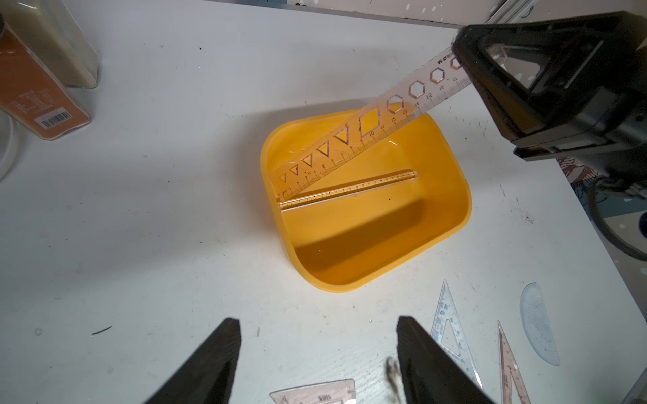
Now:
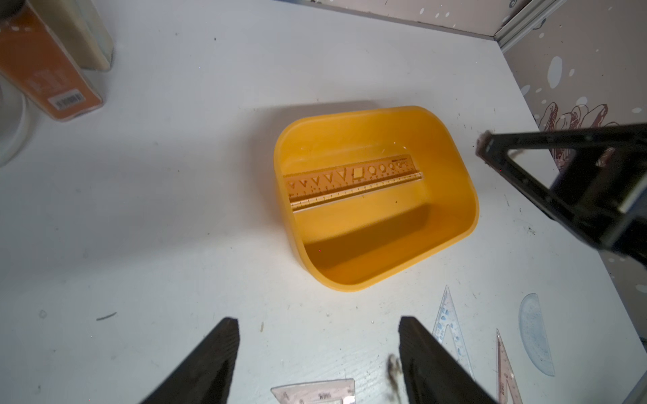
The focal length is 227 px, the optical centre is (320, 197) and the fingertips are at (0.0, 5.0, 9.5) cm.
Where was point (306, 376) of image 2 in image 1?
[305, 378]
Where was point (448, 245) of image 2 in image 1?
[443, 238]
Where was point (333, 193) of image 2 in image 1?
[324, 192]
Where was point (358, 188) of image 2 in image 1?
[350, 187]
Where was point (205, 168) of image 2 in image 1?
[194, 177]
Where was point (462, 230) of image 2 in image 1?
[456, 222]
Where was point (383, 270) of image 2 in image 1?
[377, 268]
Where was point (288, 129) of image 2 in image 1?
[275, 133]
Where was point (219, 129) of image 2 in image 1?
[207, 137]
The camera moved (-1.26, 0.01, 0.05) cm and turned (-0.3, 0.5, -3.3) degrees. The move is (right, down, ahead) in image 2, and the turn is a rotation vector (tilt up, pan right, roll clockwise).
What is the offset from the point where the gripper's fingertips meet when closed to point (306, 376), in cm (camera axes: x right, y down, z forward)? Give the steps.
Same point in image 1: (305, 378)
Lens distortion: small, but non-square pixels can throw off triangulation
Depth by eye ≈ 22.5 cm
Right of the camera ≈ -1.4 cm
Down from the camera ≈ 16.6 cm
Offset = (right, down, depth) - fingertips = (-1.4, 16.6, 22.5) - (0.0, 5.0, 9.5) = (-1.4, 11.6, 13.0) cm
Would the fingertips close on that exact spot? no
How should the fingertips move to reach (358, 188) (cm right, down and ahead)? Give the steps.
Same point in image 1: (350, 187)
Lens distortion: small
Without the rotation = (350, 187) rotated by (0.3, -0.5, 3.3) degrees = (349, 188)
Parallax in x = 349 - 358 = -9 px, too small to triangulate
Depth by eye ≈ 30.2 cm
Right of the camera = (x - centre x) · depth / focal length = (358 - 320) · 30.2 / 227 = 5.1 cm
Down from the camera = (y - centre y) · depth / focal length = (188 - 197) · 30.2 / 227 = -1.2 cm
Offset = (right, down, depth) - fingertips = (5.1, -1.2, 30.2) - (0.0, 5.0, 9.5) = (5.1, -6.2, 20.7) cm
Would the fingertips close on that exact spot? no
